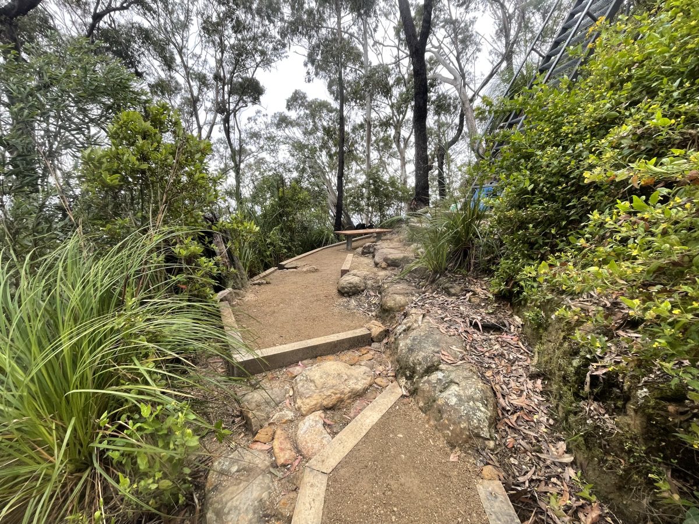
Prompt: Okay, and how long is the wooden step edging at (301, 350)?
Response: 123.4cm.

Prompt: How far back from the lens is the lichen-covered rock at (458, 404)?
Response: 203.6cm.

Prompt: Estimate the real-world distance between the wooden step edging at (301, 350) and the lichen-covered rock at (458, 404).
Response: 138.4cm.

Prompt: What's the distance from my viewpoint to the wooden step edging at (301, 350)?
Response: 279.5cm.

